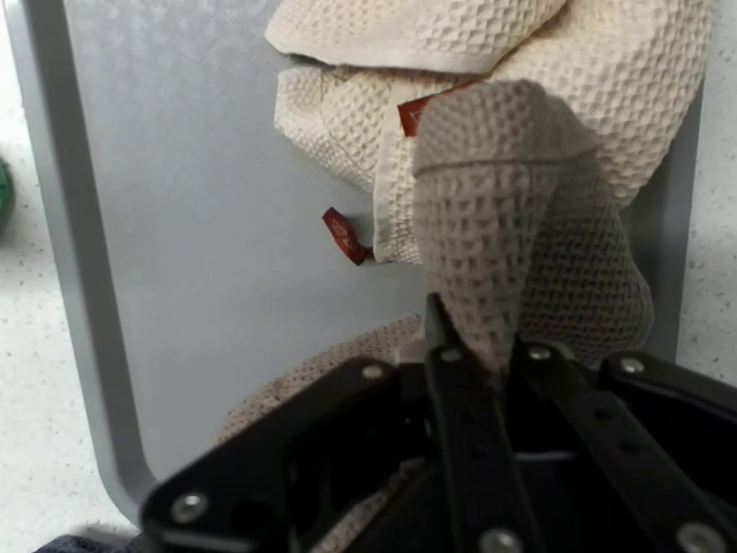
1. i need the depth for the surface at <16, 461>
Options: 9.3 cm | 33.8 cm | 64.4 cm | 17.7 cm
33.8 cm
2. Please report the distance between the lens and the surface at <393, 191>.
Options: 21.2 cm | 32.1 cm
21.2 cm
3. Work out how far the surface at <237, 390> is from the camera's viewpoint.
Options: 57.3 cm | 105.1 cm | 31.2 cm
31.2 cm
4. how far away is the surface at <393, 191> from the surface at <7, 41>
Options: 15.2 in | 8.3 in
8.3 in
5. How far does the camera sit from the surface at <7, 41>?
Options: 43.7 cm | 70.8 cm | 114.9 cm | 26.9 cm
26.9 cm
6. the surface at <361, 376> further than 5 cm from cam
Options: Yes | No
Yes
